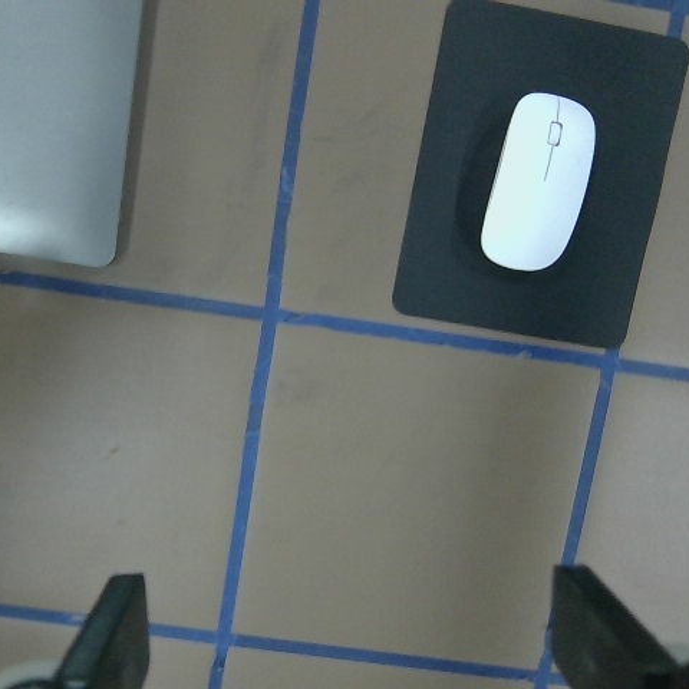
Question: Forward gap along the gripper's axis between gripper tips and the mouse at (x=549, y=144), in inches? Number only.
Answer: 10.7

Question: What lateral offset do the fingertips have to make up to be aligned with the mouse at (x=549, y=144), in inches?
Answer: 5.8 right

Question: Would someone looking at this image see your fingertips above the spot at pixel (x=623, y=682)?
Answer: yes

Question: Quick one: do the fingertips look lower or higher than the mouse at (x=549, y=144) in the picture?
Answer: lower

